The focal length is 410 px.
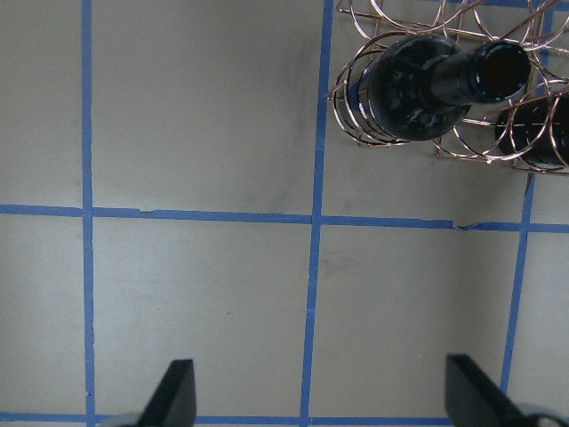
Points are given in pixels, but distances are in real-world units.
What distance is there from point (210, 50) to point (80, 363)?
1.209ft

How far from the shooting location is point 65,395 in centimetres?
46.1

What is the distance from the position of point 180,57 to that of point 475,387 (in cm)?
39.8

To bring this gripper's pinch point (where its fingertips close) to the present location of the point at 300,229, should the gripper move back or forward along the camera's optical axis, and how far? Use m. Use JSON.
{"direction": "forward", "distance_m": 0.289}

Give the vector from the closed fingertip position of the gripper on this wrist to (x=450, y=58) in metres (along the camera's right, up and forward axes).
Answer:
(0.075, 0.142, 0.060)

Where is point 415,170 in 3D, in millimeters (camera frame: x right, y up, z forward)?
(137, 44, 447)

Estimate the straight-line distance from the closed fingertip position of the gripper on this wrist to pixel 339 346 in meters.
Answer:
0.328

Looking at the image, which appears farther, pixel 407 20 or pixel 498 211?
pixel 498 211

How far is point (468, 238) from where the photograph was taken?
1.513ft

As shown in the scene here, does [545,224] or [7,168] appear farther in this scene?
[545,224]

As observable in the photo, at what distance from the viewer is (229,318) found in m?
0.459

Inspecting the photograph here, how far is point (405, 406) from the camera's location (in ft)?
1.593

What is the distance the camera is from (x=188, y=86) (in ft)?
1.383

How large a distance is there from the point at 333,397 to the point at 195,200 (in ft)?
0.910

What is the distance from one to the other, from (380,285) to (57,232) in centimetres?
35.5

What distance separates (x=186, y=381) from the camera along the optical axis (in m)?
0.133

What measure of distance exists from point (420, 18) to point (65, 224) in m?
0.431

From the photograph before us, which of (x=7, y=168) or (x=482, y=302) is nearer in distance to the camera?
(x=7, y=168)

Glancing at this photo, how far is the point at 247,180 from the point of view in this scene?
1.438 ft

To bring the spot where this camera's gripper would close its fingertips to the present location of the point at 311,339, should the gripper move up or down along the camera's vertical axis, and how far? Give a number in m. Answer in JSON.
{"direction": "down", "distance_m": 0.086}

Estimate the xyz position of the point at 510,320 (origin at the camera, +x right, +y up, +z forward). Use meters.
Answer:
(0.258, -0.128, 0.478)

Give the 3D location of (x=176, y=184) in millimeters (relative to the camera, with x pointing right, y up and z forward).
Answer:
(-120, 28, 435)

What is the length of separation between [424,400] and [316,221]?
0.253 metres

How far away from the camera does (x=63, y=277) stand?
442mm

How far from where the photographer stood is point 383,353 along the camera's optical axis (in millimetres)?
475
